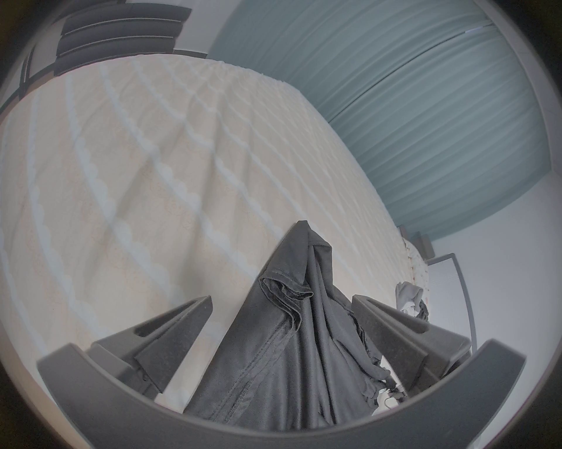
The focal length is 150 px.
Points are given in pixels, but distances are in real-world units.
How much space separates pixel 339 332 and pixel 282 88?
39.22 inches

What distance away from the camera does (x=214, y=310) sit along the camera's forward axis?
0.428 feet

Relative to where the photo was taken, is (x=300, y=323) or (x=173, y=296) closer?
(x=173, y=296)

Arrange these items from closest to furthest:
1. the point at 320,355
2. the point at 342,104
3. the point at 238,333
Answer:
1. the point at 238,333
2. the point at 320,355
3. the point at 342,104

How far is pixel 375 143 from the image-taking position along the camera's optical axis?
1.104m

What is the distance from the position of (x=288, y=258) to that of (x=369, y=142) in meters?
1.437

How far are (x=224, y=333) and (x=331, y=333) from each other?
0.172m

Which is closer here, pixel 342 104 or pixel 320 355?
pixel 320 355

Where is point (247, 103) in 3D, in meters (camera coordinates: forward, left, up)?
(0.323, 0.083, 0.311)

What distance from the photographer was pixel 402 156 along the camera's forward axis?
1.045 meters

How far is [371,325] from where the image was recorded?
0.063 meters

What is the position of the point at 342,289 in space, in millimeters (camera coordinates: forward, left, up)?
(277, -126, -131)

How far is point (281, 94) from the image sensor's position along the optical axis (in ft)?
1.847

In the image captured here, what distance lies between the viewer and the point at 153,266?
0.110m

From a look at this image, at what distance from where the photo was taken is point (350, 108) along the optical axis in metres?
1.017

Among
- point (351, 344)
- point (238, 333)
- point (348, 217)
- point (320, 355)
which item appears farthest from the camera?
point (348, 217)

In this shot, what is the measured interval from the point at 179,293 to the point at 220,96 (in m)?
0.377

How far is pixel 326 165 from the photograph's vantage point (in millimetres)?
480

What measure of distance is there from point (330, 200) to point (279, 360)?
13.97 inches

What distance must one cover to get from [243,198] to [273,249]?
0.082m

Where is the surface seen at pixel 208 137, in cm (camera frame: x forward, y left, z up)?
(20.2, 10.9, 13.3)

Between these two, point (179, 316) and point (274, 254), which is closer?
point (179, 316)

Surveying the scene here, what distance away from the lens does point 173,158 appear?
15.4 centimetres
